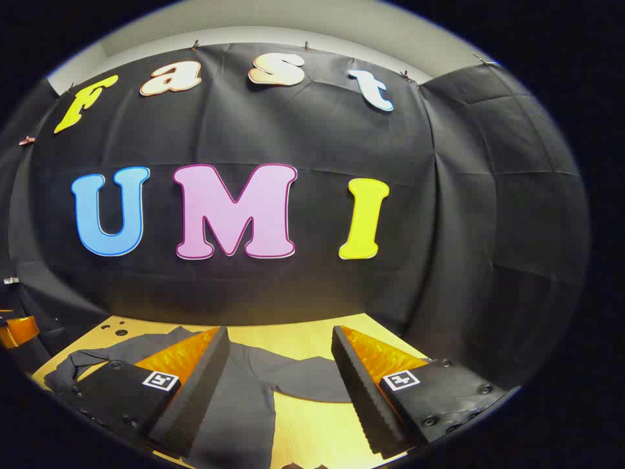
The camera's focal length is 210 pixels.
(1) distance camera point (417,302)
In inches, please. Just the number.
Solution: 36.3
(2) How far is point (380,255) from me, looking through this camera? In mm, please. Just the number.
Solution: 834
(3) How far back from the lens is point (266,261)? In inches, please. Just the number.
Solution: 25.8
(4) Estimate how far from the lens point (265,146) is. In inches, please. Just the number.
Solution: 22.7
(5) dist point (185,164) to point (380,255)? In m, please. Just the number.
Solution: 0.804
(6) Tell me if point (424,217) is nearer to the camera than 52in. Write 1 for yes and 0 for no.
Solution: 1
